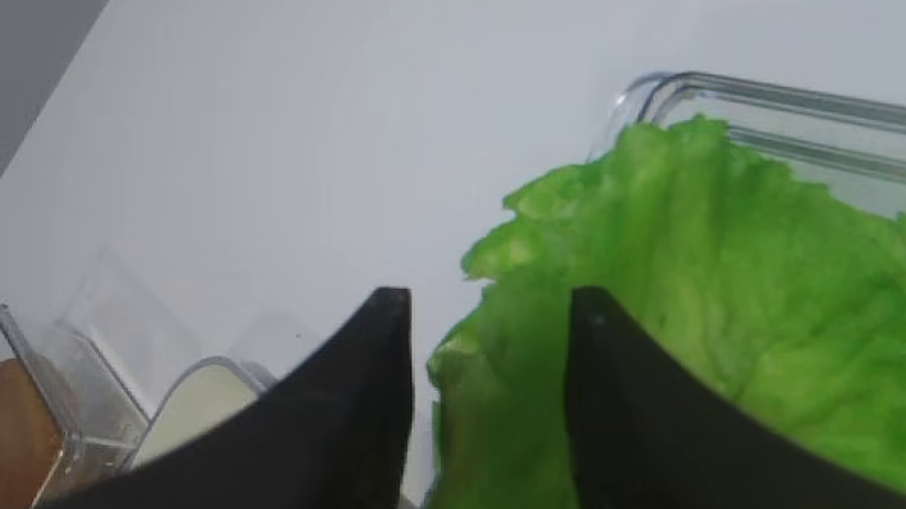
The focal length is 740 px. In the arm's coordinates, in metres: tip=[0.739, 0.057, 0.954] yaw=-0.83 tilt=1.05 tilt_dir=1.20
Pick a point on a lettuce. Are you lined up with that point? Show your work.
Lettuce: at (731, 348)
Where the gripper would land if lowered vertically: (520, 355)
Gap right in the image ≈ 0.022 m
Gap up in the image ≈ 0.009 m
Image right, in the arm's axes = (cos(yaw), sin(yaw)) = (cos(-0.83), sin(-0.83)) = (0.675, -0.738)
Image up, in the arm's axes = (-sin(yaw), cos(yaw)) = (0.738, 0.675)
Move = gap right · image right + gap up · image up = 0.022 · (0.675, -0.738) + 0.009 · (0.738, 0.675) = (0.021, -0.010) m
Goal = tip + move = (0.739, 0.057) + (0.021, -0.010) = (0.760, 0.047) m
Distance to move = √(0.021² + (-0.010)²) = 0.023 m
Lined up (within 0.02 m)? 0.023 ≥ 0.02, so no
